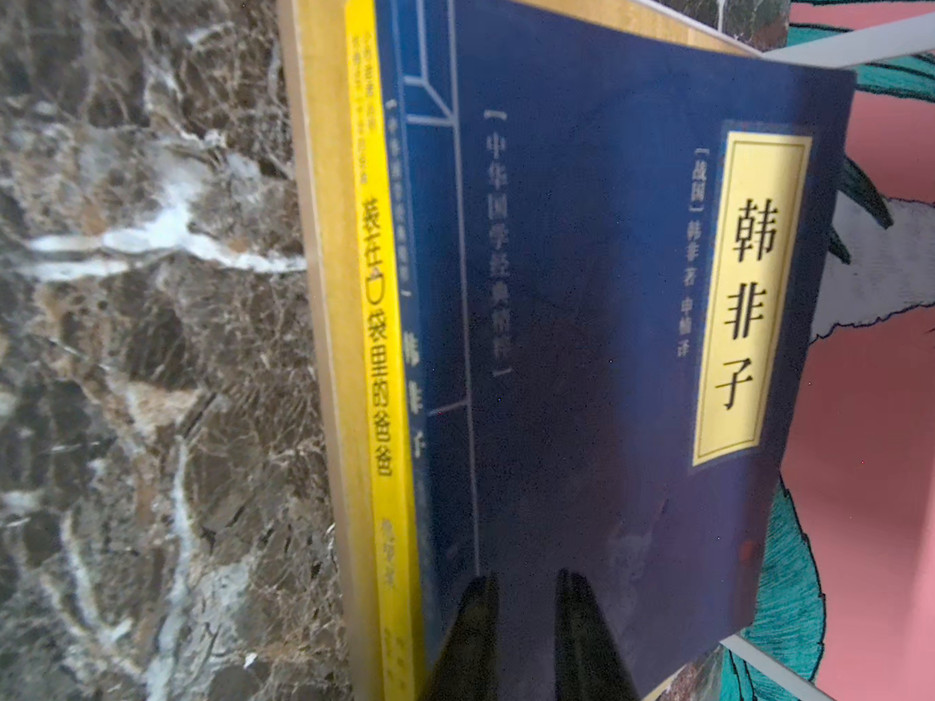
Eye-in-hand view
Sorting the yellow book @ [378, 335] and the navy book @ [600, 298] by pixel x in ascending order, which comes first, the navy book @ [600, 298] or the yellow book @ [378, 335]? The yellow book
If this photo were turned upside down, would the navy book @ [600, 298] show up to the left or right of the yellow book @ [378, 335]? Left
